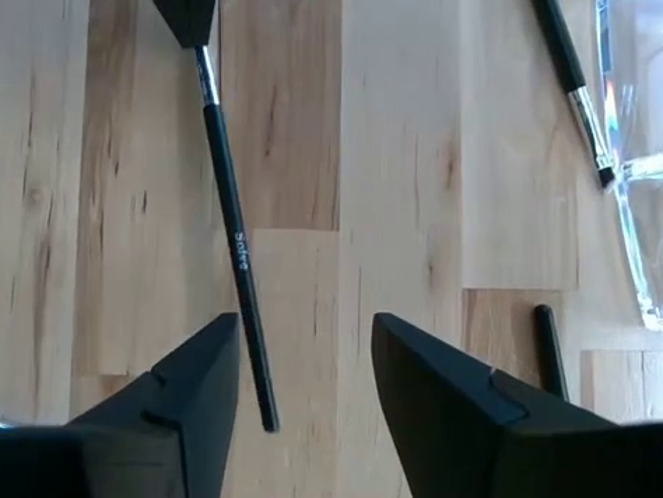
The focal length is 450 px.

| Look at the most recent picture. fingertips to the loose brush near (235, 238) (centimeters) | 5.1 |
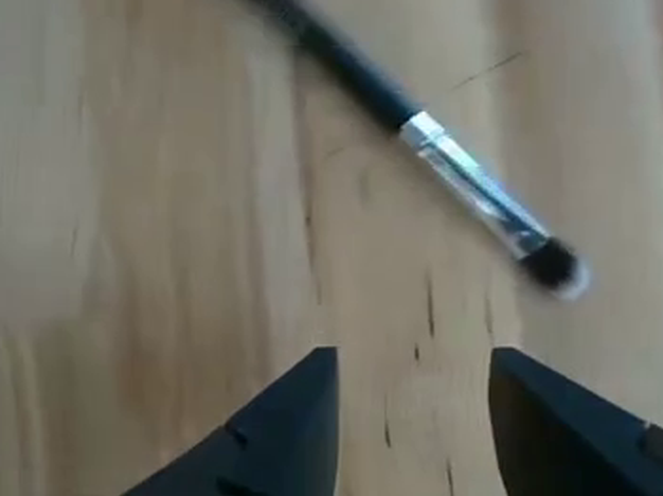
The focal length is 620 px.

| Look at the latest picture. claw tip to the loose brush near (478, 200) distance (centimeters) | 5.0 |
